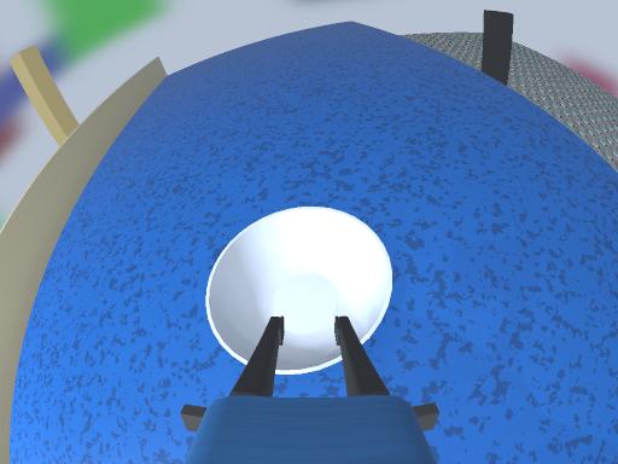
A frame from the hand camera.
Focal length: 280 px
What's the distance between the gripper's fingertips and the bowl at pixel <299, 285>? -> 0.113 metres.
Is point <233, 225> on the gripper's line, within 0.05 metres? Yes or no? -> No.
Would you say point <181, 388> is left or right of the gripper? -> Left.
How should the TCP move, along its own three axes, to reach point <437, 125>? -> 0.207 metres to the right, then 0.172 metres up, then 0.287 metres forward.
How much further along its pointing direction must the tool tip go to reach the level of point <233, 225>? -> 0.198 metres.
What's the depth to point <181, 388>? -> 0.216 metres.
